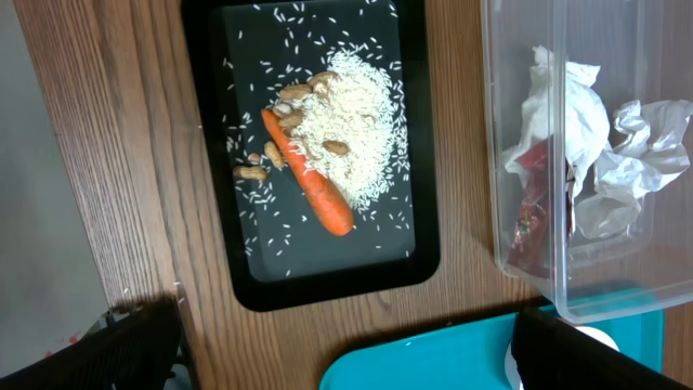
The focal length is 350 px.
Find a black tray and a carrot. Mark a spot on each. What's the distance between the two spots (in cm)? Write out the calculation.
Black tray: pixel (328, 267), depth: about 34.7 cm
Carrot: pixel (330, 207), depth: about 31.2 cm
Offset in the image plane: about 6.0 cm
Depth offset = 34.7 - 31.2 = 3.5 cm
Distance = sqrt(offset in the image plane^2 + depth offset^2) = sqrt(6.0^2 + 3.5^2) = 6.9 cm
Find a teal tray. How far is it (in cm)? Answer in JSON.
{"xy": [448, 358], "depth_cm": 39.0}
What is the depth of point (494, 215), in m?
0.364
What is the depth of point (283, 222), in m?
0.329
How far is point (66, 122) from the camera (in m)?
0.283
